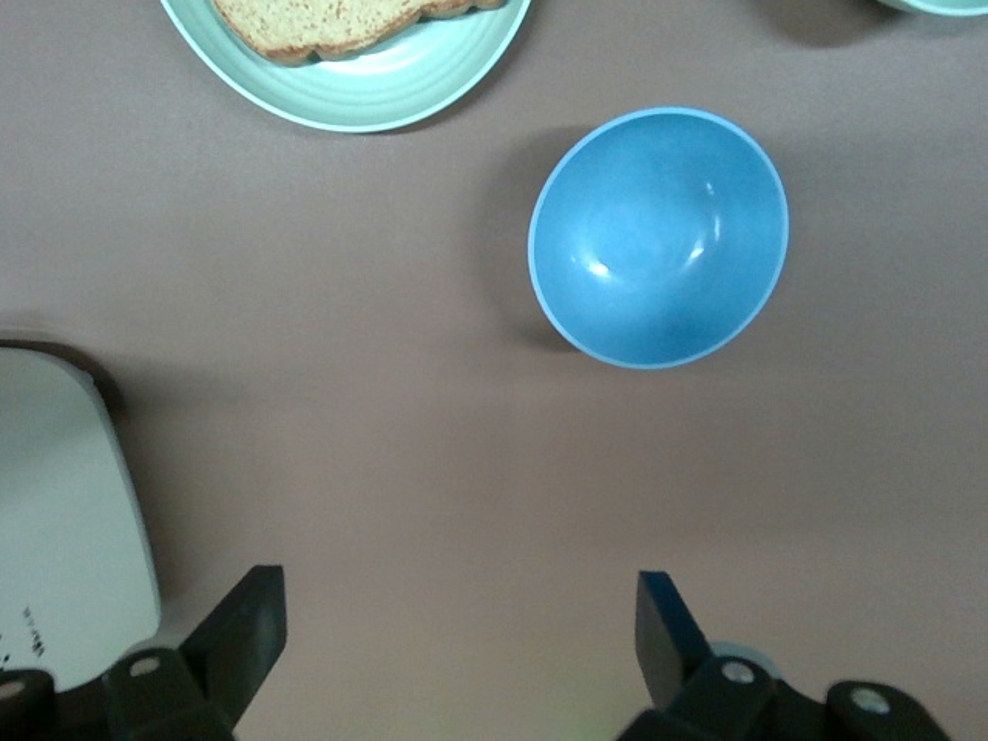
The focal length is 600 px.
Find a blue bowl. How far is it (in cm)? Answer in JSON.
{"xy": [659, 230], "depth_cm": 35.6}
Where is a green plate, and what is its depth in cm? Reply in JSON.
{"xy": [403, 81], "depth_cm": 32.5}
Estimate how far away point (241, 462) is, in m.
0.420
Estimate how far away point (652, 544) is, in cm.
44.7
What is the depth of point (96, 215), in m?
0.357
